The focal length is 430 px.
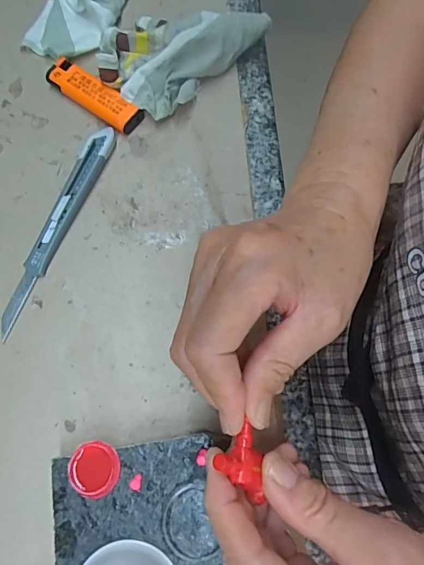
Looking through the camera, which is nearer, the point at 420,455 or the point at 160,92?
the point at 420,455

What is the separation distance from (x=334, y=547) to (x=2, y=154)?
32.4cm

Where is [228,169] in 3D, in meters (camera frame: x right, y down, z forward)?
(0.012, -0.084, 0.316)

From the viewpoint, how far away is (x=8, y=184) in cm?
31.4

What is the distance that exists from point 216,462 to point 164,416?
93mm

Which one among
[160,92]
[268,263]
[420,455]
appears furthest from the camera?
[160,92]

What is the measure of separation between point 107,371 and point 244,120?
213 millimetres

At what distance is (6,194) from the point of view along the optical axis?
311 millimetres

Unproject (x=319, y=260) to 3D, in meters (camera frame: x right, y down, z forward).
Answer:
(0.045, -0.009, 0.180)

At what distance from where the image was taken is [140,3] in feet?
1.222

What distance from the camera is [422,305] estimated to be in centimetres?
21.7

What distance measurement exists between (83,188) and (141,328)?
0.110m

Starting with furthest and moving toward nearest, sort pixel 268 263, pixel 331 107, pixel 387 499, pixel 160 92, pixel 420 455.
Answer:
pixel 160 92
pixel 387 499
pixel 331 107
pixel 420 455
pixel 268 263

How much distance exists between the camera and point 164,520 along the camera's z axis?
0.228 meters

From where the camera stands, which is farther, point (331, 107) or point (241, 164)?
point (241, 164)

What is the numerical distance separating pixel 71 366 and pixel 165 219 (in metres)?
0.118

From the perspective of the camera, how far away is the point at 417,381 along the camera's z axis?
0.719ft

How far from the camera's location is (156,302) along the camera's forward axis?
0.922 ft

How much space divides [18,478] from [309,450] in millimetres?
174

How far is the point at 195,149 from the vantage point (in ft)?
1.047

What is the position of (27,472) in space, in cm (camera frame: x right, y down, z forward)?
(-10.9, 11.2, 25.2)

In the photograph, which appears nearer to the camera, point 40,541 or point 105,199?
point 40,541

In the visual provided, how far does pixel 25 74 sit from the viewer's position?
1.126 feet
